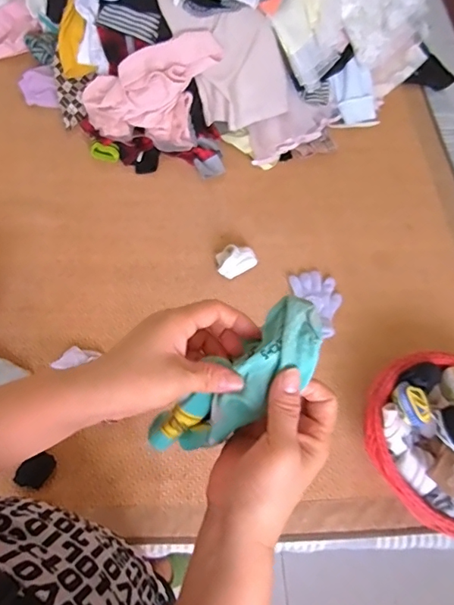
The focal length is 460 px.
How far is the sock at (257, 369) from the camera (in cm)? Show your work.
Edge pixels: (156, 449), (319, 316)
Physical size ≈ 16.3 cm
Size in the image = sqrt((319 - 156)^2 + (449 - 316)^2) = 210 px
Distance = focal length * physical size / size in the image = 460 * 16.3 / 210 = 35.7 cm
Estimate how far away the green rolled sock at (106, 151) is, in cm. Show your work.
Edge pixels: (89, 149), (119, 154)
Physical size ≈ 7.5 cm
Size in the image = sqrt((119 - 89)^2 + (154 - 149)^2) = 30 px
Distance = focal length * physical size / size in the image = 460 * 7.5 / 30 = 115.0 cm
